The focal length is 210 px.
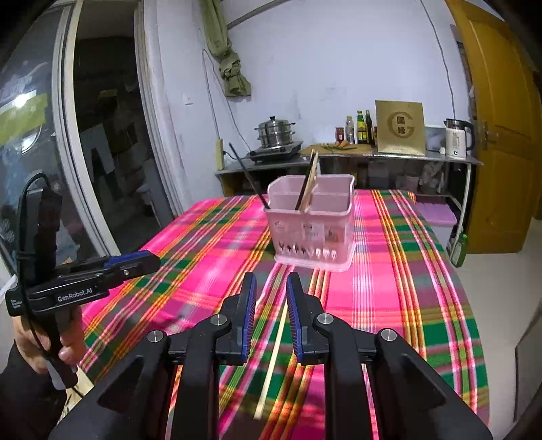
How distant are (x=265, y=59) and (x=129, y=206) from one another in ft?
9.623

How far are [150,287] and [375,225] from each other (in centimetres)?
52.2

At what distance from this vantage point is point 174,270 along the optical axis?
42.9 cm

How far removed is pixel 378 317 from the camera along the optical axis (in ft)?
0.779

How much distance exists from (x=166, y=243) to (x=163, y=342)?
0.556 m

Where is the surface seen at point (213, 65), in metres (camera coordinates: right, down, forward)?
(-0.447, -1.302, 1.260)

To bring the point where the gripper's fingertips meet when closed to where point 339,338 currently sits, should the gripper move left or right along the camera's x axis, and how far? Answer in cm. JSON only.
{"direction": "right", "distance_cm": 2.5}

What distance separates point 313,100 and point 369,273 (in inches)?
59.78

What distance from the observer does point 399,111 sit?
0.828 m

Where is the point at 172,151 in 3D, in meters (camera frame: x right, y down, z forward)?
(-0.621, -0.486, 1.174)

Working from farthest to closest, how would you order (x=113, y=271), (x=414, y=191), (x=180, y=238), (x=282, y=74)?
(x=282, y=74) > (x=414, y=191) > (x=180, y=238) > (x=113, y=271)

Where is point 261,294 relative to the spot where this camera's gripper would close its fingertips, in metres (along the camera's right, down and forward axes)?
(-0.015, 0.073, 0.197)

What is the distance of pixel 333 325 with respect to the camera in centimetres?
7.4

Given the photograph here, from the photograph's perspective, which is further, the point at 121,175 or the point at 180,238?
the point at 121,175

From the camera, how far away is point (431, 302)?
221 millimetres

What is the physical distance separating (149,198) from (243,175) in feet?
4.884

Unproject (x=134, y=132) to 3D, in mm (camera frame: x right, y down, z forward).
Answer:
(-1945, -1368, 2318)

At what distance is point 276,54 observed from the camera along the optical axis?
4.150 ft

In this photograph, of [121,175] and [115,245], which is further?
[121,175]

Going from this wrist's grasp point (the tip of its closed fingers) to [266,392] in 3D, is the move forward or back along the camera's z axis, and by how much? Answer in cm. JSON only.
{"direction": "forward", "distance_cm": 5.3}

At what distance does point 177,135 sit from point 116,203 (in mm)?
2411

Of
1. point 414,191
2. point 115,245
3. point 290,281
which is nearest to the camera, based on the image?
point 290,281

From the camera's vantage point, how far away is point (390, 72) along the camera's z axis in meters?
1.012

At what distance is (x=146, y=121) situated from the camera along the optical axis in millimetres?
1123

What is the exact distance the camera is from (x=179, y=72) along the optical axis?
1014 mm

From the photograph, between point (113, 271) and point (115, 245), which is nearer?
point (113, 271)

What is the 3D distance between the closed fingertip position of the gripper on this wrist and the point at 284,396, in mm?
158
